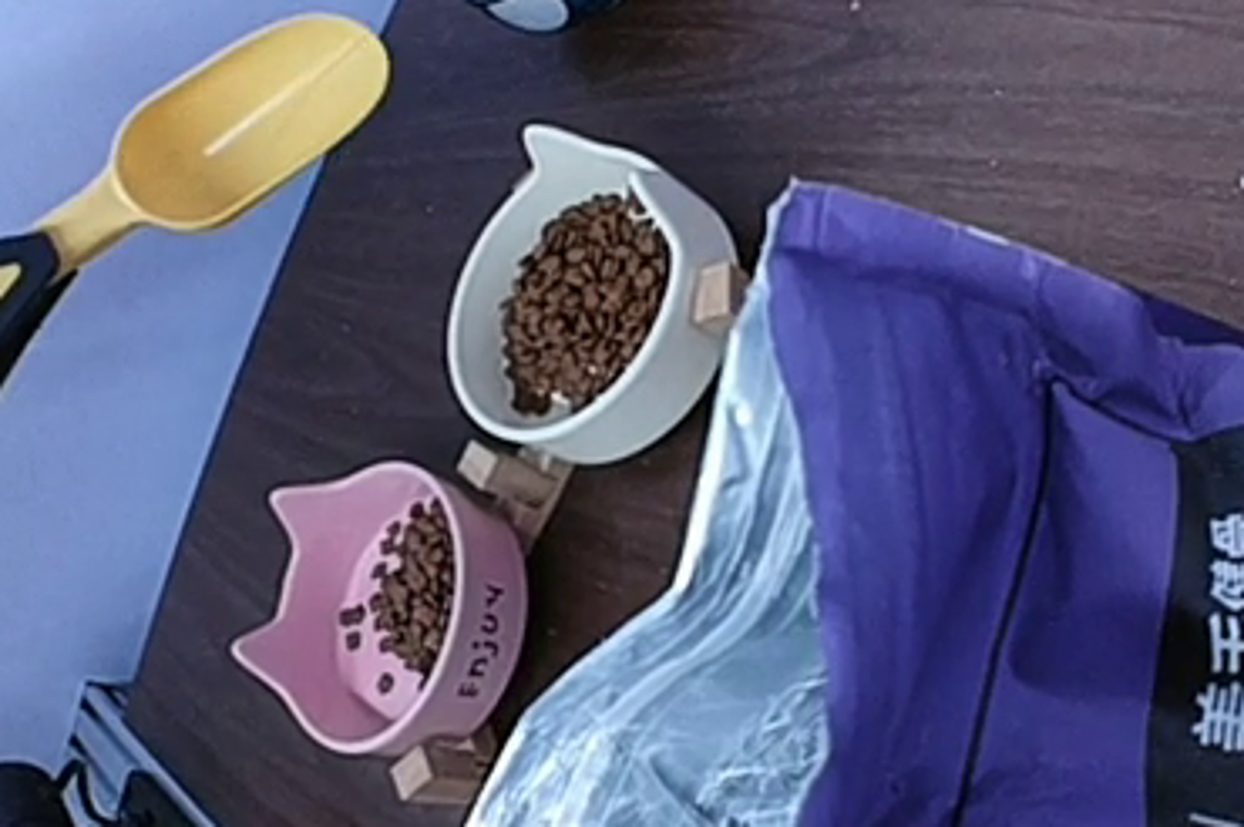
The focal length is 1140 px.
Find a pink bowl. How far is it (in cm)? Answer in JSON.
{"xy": [337, 522], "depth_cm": 51.6}
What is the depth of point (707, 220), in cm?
44.1
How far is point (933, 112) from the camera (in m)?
0.429
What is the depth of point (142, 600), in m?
0.753
